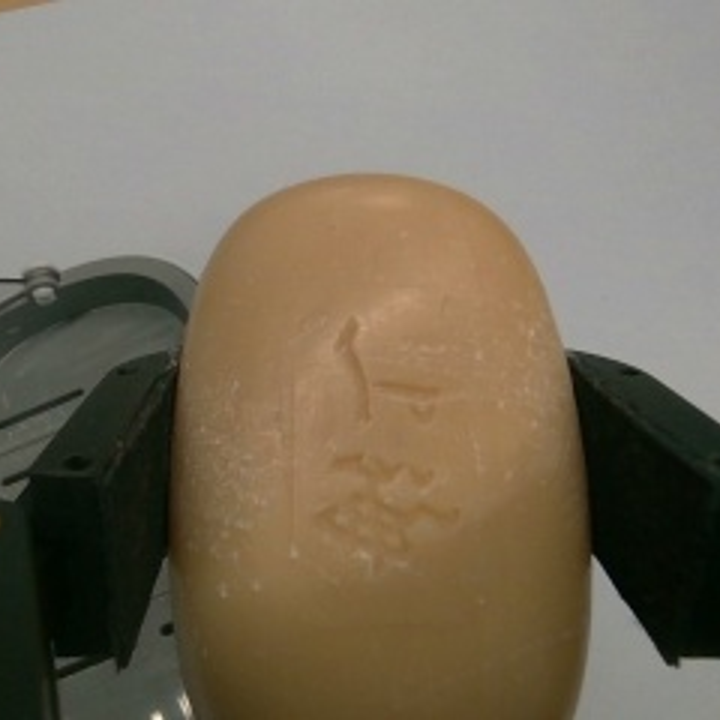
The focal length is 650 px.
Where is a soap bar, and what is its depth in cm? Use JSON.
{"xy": [382, 559], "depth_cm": 7.0}
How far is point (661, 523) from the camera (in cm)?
7.3
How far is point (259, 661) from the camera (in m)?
0.071
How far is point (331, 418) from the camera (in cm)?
7.6
